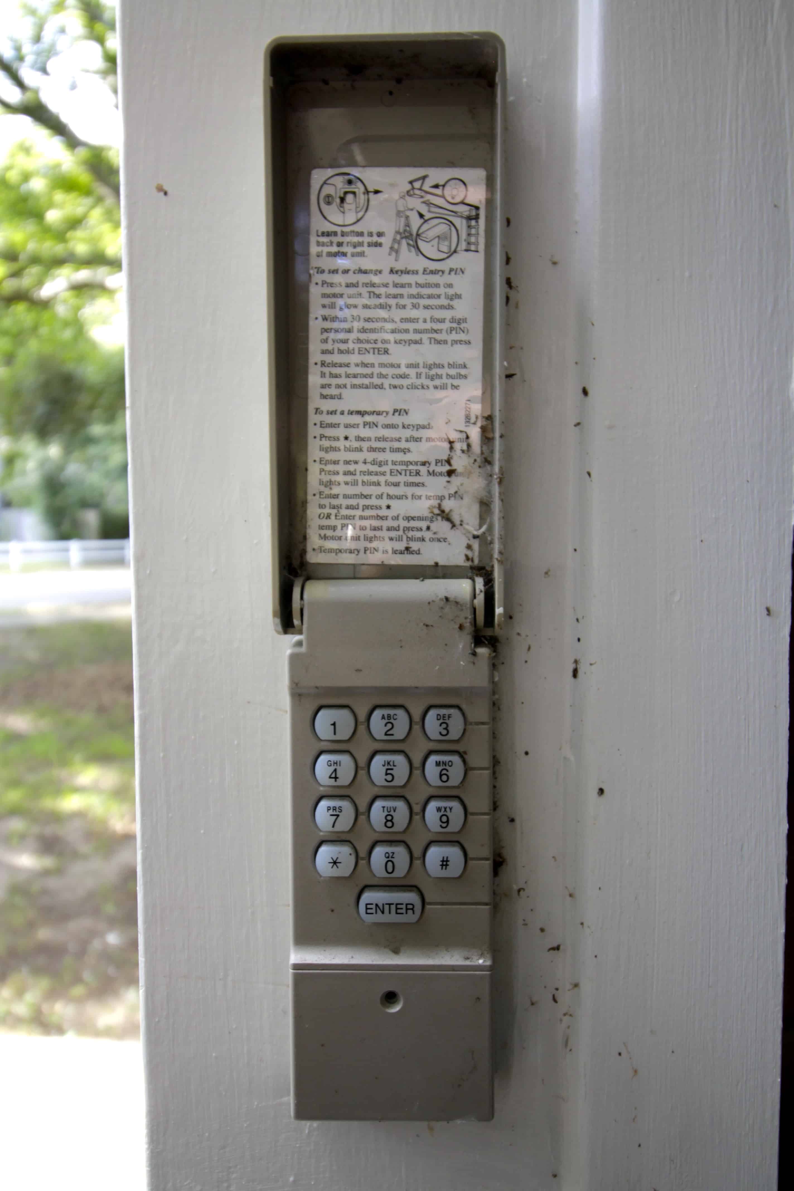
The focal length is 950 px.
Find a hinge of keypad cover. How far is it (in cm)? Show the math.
Pixel: (475, 599)
Endpoints: (294, 594), (492, 602)
Apparent size = √((492 - 294)² + (602 - 594)²) = 198 px
Physical size ≈ 4.5 cm
Distance from the camera = focal length × physical size / apparent size = 950 × 4.5 / 198 = 21.6 cm
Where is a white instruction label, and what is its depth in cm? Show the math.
Pixel: (395, 363)
Endpoints: (392, 560), (399, 171)
Apparent size = √((399 - 392)² + (560 - 171)²) = 389 px
Physical size ≈ 9.0 cm
Distance from the camera = focal length × physical size / apparent size = 950 × 9.0 / 389 = 22.0 cm
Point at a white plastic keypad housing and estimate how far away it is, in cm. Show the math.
Pixel: (389, 855)
Endpoints: (389, 584), (394, 1117)
Apparent size = √((394 - 389)² + (1117 - 584)²) = 533 px
Physical size ≈ 12.3 cm
Distance from the camera = focal length × physical size / apparent size = 950 × 12.3 / 533 = 21.9 cm
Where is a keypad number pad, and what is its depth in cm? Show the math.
Pixel: (392, 806)
Endpoints: (387, 704), (394, 923)
Apparent size = √((394 - 387)² + (923 - 704)²) = 219 px
Physical size ≈ 5.0 cm
Distance from the camera = focal length × physical size / apparent size = 950 × 5.0 / 219 = 21.7 cm
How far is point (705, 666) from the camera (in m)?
0.225
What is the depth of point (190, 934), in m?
0.237
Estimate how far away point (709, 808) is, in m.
0.225
